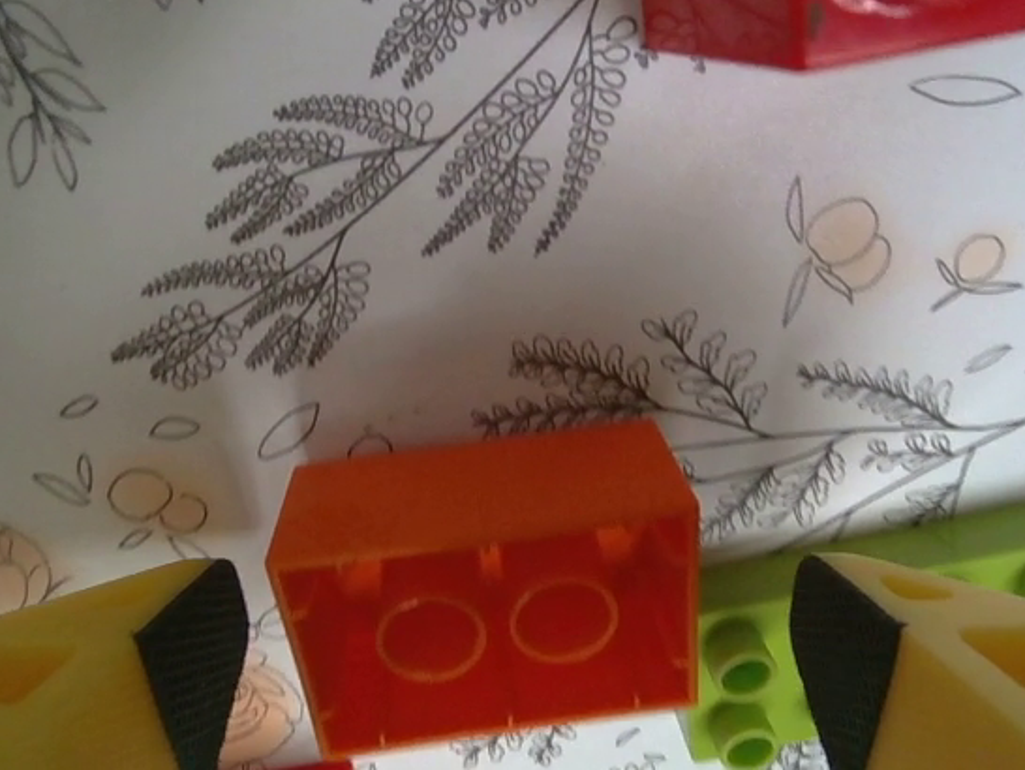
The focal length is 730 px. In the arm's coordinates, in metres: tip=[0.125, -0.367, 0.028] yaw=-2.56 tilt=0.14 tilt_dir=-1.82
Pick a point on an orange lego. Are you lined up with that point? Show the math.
Orange lego: pixel (487, 590)
Spot straight below the gripper: (516, 588)
Offset right in the picture ≈ -0.005 m
Offset up in the picture ≈ 0.006 m
Picture right, in the arm's axes = (cos(yaw), sin(yaw)) = (cos(-2.56), sin(-2.56)) = (-0.836, -0.549)
Picture up, in the arm's axes = (-sin(yaw), cos(yaw)) = (0.549, -0.836)
Move = offset right × picture right + offset up × picture up = -0.005 × (-0.836, -0.549) + 0.006 × (0.549, -0.836) = (0.007, -0.002) m
Target = tip + move = (0.125, -0.367) + (0.007, -0.002) = (0.132, -0.369) m
Distance to move = √(0.007² + (-0.002)²) = 0.007 m
Lined up (within 0.02 m)? 0.007 < 0.02, so yes
